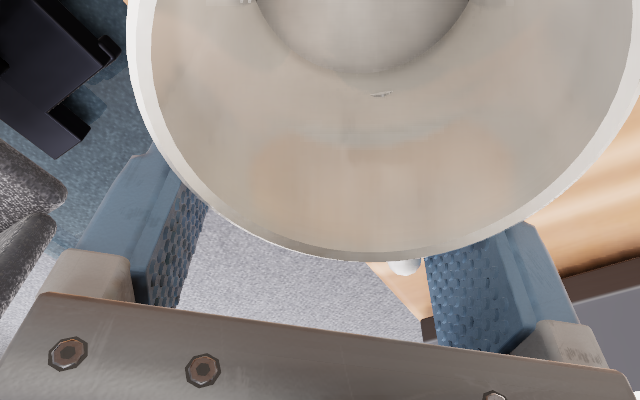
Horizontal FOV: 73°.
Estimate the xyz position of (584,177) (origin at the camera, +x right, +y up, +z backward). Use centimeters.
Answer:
(12.8, 1.1, -21.0)

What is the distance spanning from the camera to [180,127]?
0.090 m

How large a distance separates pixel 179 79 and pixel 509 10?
92mm

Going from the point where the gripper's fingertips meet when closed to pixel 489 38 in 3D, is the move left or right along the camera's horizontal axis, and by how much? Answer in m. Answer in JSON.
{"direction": "right", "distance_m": 0.048}

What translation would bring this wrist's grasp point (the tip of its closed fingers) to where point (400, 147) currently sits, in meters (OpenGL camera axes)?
(0.022, 0.012, -0.003)

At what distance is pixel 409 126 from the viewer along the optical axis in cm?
14.0

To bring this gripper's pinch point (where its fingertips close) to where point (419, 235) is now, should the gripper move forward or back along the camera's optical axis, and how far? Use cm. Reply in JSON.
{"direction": "back", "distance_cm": 2.3}

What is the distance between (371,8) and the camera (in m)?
0.153

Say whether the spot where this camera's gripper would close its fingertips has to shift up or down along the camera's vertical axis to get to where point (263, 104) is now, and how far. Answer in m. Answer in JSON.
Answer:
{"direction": "up", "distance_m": 0.025}

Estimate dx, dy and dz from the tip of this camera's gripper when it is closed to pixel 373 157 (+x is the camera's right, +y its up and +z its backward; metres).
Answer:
(0.014, 0.009, -0.002)

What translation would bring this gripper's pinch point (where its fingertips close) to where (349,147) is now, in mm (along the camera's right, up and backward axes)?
(7, 13, -6)

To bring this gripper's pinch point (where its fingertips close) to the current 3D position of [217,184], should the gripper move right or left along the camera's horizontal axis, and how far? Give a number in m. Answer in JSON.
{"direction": "left", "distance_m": 0.026}

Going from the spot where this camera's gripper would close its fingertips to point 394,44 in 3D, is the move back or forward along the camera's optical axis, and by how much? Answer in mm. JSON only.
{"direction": "forward", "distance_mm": 31}

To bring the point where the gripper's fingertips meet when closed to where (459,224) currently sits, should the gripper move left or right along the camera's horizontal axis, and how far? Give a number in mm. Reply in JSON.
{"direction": "right", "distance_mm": 31}

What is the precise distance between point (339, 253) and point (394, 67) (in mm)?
92

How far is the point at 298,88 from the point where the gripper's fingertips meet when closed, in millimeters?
42

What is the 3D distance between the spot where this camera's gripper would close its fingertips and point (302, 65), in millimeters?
57

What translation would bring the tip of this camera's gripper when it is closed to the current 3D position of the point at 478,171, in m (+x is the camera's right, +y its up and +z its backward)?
(0.038, 0.003, 0.021)

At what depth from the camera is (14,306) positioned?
176.6 cm

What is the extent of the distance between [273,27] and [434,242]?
10.2cm
